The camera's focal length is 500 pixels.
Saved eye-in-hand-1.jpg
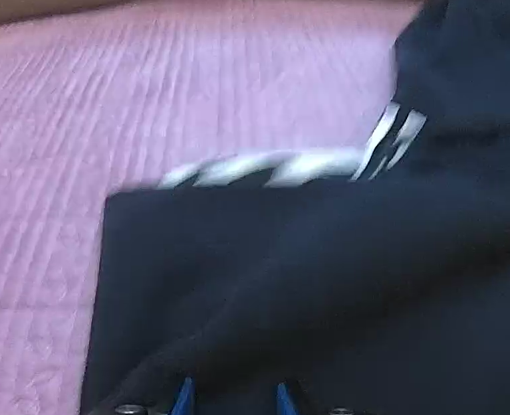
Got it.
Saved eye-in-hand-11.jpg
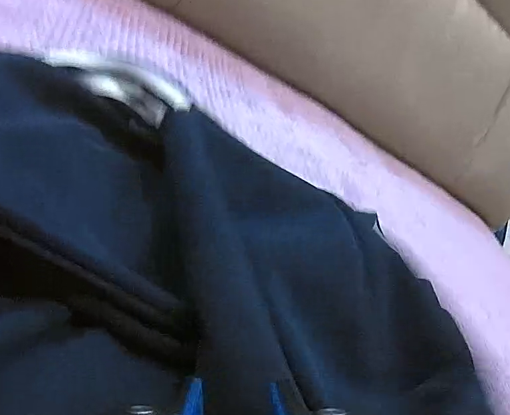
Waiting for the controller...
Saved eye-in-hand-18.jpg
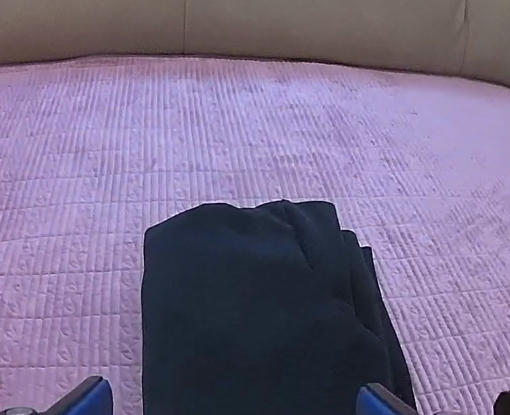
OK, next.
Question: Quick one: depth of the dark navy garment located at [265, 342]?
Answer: 41.2 centimetres

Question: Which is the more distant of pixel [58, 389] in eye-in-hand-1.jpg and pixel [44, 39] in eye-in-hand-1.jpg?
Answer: pixel [44, 39] in eye-in-hand-1.jpg

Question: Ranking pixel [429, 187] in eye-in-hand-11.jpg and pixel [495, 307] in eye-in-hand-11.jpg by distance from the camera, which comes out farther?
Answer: pixel [429, 187] in eye-in-hand-11.jpg

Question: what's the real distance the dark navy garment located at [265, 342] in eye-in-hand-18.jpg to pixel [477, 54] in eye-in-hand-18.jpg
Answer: 100.4 centimetres

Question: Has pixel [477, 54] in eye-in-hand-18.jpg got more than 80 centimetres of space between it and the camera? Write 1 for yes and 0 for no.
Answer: 1

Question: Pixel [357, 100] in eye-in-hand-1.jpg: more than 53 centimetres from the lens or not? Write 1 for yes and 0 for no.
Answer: 0

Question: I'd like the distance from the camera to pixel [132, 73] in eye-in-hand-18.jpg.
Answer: 94.8 centimetres

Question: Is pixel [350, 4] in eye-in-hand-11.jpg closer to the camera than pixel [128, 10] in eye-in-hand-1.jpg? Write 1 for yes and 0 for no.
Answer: 0

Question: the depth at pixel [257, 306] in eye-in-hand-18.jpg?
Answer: 44.0 centimetres

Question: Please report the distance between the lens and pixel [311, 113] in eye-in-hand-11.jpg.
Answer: 72.7 centimetres

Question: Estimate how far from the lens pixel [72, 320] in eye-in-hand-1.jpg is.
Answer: 21.7 centimetres

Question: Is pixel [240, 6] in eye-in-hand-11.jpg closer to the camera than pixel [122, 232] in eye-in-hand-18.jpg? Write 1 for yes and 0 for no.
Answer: 0

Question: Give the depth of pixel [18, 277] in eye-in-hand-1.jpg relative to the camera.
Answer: 23.7 centimetres

